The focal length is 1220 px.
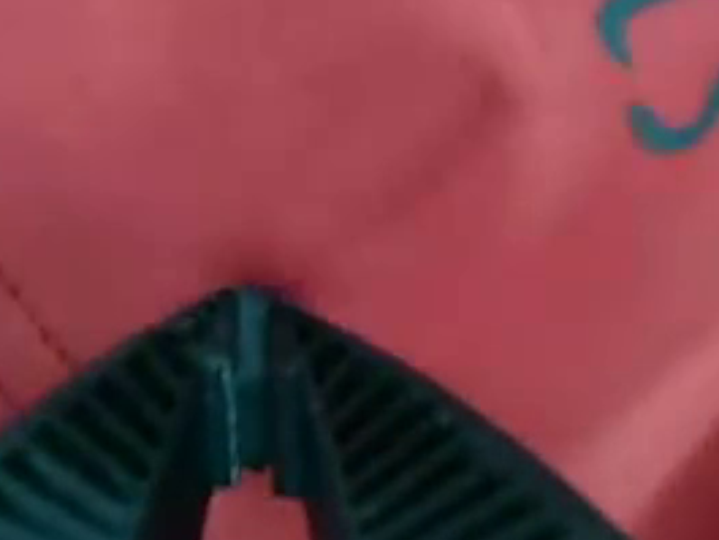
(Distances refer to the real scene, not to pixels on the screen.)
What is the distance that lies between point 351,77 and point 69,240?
32 mm

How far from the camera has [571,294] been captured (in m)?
0.127

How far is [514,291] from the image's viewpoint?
0.415ft

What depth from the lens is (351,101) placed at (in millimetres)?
118

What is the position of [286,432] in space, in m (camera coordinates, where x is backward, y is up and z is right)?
(-0.115, -0.015, -0.007)

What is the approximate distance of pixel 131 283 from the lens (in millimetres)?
122

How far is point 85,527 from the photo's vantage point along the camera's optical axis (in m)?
0.096

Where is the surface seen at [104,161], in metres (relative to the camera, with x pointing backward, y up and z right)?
(-0.116, 0.010, -0.024)

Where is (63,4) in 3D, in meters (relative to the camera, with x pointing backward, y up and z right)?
(-0.111, 0.024, -0.027)

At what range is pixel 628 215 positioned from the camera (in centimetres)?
12.5

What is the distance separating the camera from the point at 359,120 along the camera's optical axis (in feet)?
0.389

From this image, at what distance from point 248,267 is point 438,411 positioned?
0.028 m

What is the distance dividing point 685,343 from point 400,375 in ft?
0.121

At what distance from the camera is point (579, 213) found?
12.5cm

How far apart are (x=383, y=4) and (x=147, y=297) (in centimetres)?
3.7

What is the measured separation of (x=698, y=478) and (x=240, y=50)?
0.232 ft

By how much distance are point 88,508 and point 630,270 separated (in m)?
0.060

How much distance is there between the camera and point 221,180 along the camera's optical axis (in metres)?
0.119
